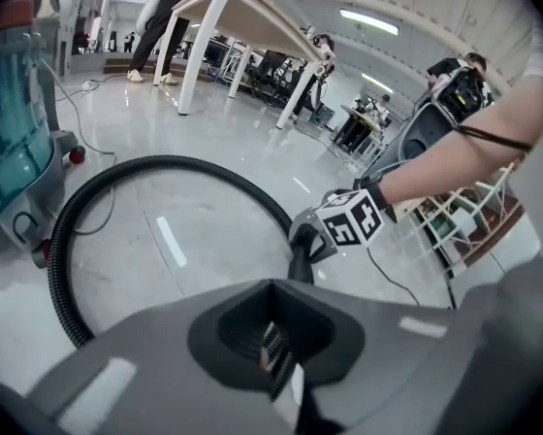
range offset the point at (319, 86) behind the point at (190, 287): 1.31 m
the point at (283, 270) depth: 0.36 m
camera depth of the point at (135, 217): 0.25 m
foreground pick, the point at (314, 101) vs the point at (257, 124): The point at (257, 124)
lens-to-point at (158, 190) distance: 0.31 m
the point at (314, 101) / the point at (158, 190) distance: 2.11 m
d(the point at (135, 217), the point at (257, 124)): 1.10 m
